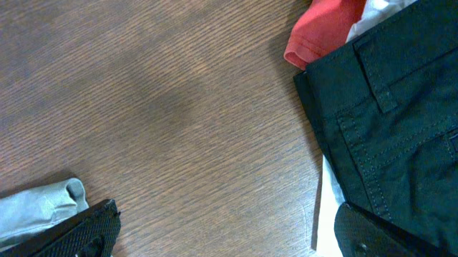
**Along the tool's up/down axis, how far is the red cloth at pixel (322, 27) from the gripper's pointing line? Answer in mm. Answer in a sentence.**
Measured in the wrist cam image, the red cloth's vertical distance from the end effector's aim line is 68 mm up.

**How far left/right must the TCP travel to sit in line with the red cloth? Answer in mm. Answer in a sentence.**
Measured left/right from the fingertips, the red cloth sits 73 mm right.

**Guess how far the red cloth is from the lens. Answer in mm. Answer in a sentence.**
The depth of the red cloth is 179 mm.

